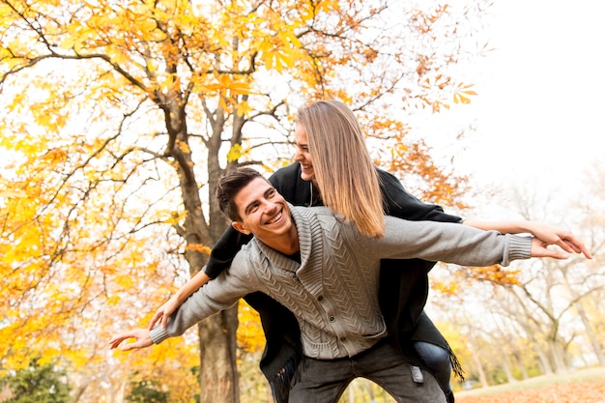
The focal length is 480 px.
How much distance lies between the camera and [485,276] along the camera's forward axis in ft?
22.9

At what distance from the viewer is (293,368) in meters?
2.65

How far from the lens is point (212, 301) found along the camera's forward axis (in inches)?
102

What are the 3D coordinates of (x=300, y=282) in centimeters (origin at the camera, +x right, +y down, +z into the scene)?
(-1, 39, 228)

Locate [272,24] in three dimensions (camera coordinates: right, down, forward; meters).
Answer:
(-0.29, -1.69, 4.56)

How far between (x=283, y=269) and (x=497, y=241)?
966 mm

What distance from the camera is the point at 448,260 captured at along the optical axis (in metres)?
2.10

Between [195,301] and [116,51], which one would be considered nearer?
[195,301]

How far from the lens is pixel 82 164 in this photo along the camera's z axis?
261 inches

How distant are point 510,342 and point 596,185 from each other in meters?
14.6

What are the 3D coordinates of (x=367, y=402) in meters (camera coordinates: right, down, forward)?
(4.66, 14.35, 34.06)

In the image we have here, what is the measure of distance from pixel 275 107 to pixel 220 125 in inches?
70.5

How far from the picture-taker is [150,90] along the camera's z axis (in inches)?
214

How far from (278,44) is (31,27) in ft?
7.55

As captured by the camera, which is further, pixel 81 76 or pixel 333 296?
pixel 81 76

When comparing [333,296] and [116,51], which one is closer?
[333,296]

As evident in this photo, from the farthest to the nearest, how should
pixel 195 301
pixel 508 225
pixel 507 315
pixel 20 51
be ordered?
pixel 507 315
pixel 20 51
pixel 195 301
pixel 508 225

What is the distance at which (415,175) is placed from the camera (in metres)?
7.11

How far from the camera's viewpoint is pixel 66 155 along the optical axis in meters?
6.30

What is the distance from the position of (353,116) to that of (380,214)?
58cm

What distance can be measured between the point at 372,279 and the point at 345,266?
0.21 metres

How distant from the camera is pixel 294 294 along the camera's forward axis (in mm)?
2344

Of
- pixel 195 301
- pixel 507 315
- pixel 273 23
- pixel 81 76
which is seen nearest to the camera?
pixel 195 301
